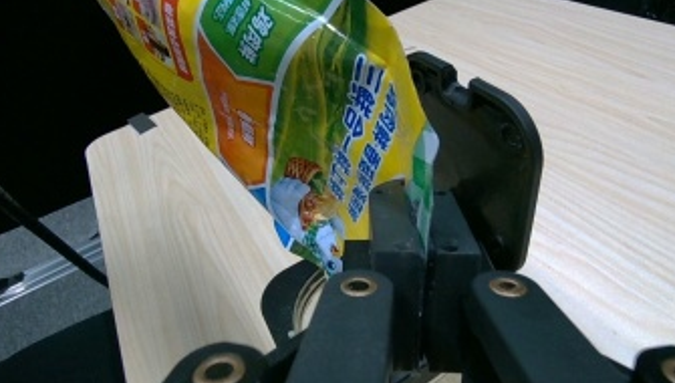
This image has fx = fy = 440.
What's the range from the camera to the bag at (x=275, y=77)? Report lengths in m. Number only. -> 0.109
What's the range from the camera to the point at (x=3, y=261)? Report lengths in m. Number only. -> 1.380
What's the range from the camera to the point at (x=381, y=357)? Report lengths in m. Number only. -> 0.056
What's the range from the camera to the point at (x=152, y=101)? Report lengths in m. Number only. -> 1.263
What's the range from the camera to the point at (x=434, y=329)? Report lengths in m. Number only. -> 0.083
